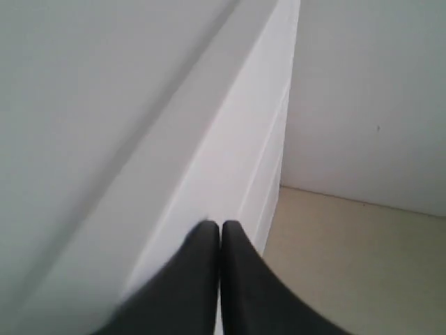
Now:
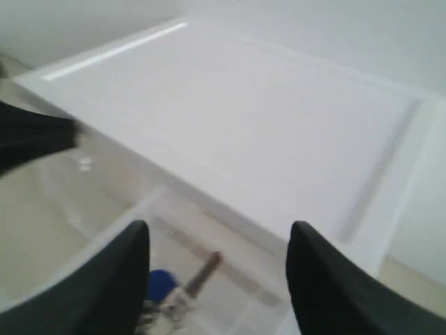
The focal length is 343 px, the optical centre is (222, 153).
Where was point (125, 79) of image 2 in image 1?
out of view
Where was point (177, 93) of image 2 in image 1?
out of view
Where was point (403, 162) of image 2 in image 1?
[223, 37]
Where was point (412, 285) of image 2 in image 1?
[350, 215]
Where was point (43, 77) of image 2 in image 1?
out of view
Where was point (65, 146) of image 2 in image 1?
out of view
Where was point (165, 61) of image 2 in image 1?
out of view
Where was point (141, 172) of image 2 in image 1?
out of view
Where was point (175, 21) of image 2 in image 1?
out of view
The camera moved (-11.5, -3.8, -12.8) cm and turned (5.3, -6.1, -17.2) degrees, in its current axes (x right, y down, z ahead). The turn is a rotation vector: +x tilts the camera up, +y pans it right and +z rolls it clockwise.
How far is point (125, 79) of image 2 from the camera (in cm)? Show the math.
Same point in image 1: out of view, so can't triangulate
Depth by eye ≈ 34.0 cm
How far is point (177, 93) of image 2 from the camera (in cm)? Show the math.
Same point in image 1: out of view, so can't triangulate
Depth by eye ≈ 32.8 cm
